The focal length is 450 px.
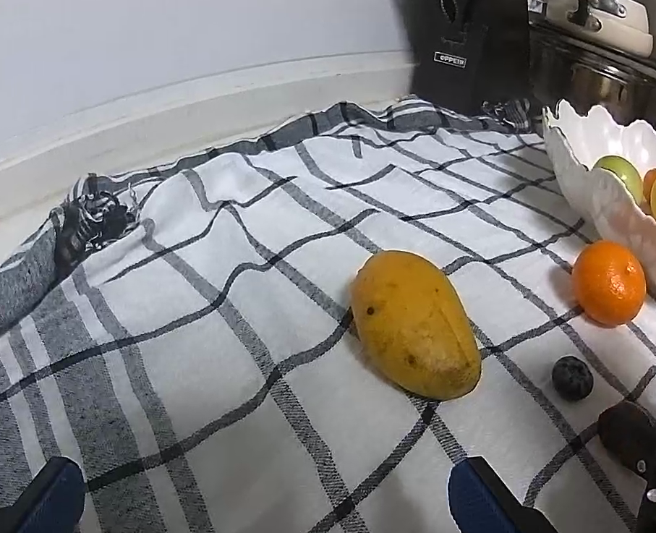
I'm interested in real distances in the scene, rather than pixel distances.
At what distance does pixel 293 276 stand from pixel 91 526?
0.160m

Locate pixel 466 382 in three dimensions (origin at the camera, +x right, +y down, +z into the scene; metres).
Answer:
(0.057, 0.045, 0.169)

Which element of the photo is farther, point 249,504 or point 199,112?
point 199,112

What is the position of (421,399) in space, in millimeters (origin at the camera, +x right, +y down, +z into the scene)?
(40, 54, 178)

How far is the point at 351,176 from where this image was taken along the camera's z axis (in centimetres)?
33.6

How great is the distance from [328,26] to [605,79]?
39.0 centimetres

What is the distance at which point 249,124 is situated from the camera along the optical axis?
42.0 cm

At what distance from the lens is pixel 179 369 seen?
184 mm

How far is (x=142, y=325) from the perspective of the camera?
0.204 metres

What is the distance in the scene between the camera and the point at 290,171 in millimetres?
337

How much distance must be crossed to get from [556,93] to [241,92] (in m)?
0.462

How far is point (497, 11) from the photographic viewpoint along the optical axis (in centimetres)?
41.5

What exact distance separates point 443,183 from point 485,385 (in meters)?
0.196

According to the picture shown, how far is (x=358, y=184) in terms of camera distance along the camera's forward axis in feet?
1.085

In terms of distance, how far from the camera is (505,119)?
45.6cm

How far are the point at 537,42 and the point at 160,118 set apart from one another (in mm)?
549

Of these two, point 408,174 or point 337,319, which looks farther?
point 408,174

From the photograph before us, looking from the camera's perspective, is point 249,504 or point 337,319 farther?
point 337,319

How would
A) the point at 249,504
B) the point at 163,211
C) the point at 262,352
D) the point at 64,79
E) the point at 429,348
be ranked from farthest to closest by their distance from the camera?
the point at 64,79, the point at 163,211, the point at 262,352, the point at 429,348, the point at 249,504

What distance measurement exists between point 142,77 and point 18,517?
0.375m

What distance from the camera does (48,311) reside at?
203 millimetres

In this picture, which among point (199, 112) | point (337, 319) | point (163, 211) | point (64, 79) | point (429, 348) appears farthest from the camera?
point (199, 112)

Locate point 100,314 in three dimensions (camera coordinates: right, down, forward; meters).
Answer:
(-0.116, 0.023, 0.207)
